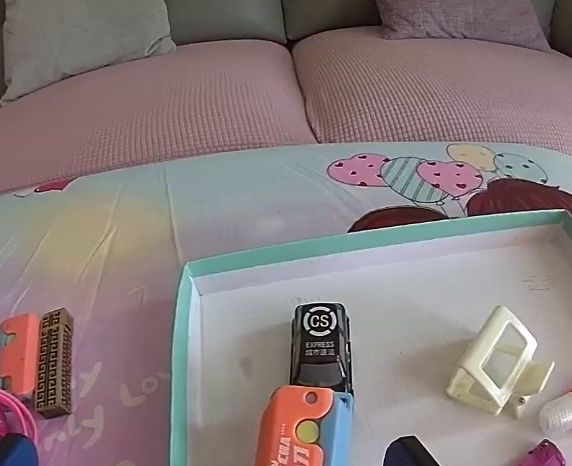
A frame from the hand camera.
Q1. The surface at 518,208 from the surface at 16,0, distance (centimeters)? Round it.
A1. ~102 centimeters

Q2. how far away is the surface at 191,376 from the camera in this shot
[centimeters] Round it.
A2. Somewhere near 22 centimeters.

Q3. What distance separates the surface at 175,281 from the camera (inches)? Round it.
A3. About 11 inches.

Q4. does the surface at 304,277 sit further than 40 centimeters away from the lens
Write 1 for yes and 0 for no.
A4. 0

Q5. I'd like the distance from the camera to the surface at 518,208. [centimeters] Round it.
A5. I'd say 32 centimeters.

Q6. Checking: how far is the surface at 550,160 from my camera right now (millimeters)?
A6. About 384 millimeters.

